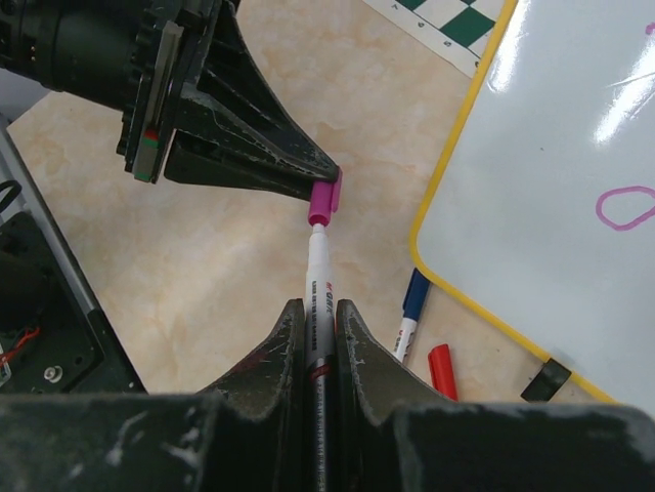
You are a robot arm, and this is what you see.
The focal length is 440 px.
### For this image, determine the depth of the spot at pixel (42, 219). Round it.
Around 0.44m.

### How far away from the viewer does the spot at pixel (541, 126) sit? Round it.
Around 0.22m.

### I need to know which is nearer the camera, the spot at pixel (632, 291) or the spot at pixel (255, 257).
The spot at pixel (632, 291).

